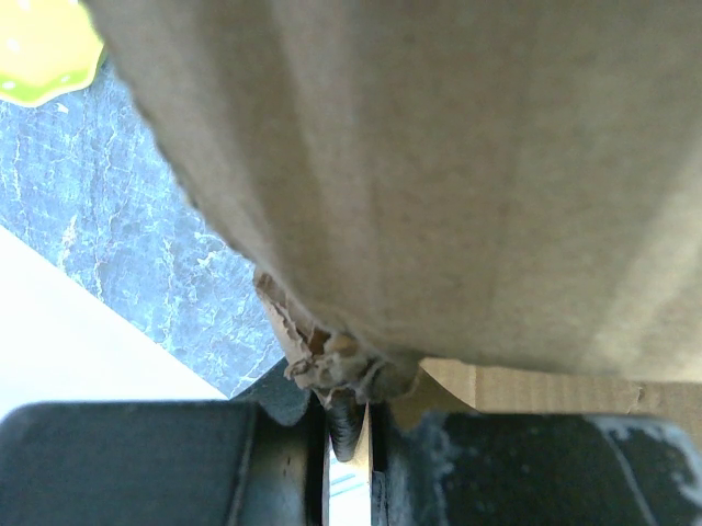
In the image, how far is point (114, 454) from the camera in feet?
0.104

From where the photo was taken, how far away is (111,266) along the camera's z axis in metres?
0.382

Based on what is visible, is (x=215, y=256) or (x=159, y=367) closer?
(x=215, y=256)

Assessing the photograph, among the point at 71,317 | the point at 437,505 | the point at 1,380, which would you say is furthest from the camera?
the point at 71,317

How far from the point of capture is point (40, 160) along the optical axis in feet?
1.098

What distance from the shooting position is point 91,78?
270mm

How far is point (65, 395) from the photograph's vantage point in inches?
16.20

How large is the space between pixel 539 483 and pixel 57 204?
1.391ft

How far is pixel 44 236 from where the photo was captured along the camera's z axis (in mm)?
377

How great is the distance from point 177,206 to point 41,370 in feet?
0.757

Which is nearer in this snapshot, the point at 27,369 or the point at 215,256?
the point at 215,256

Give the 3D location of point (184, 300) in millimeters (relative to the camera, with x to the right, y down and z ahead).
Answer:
(-156, 33, 388)

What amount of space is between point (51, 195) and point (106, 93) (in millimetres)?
116

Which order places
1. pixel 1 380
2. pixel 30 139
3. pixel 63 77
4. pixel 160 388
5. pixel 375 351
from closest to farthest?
pixel 375 351
pixel 63 77
pixel 30 139
pixel 1 380
pixel 160 388

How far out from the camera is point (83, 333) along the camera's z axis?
1.439ft

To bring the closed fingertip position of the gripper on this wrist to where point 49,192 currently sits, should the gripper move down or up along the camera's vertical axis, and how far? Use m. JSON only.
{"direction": "up", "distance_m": 0.078}

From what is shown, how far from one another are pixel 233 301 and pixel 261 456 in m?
0.360

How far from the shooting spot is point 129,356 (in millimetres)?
446

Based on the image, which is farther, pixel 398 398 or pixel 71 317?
pixel 71 317

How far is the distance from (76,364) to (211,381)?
137mm

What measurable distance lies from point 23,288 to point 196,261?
0.209 metres

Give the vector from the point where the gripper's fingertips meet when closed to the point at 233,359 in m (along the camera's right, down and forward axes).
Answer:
(-0.120, 0.074, 0.270)

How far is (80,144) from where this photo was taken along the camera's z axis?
0.321 metres

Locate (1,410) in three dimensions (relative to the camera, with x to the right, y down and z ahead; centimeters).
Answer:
(-30.9, 12.6, 36.9)

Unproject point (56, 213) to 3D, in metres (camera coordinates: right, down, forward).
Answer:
(-0.256, -0.044, 0.361)

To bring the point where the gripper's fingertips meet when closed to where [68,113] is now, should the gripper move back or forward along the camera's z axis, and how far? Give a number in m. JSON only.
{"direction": "forward", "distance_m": 0.159}

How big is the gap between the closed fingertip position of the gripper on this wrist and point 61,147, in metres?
0.305
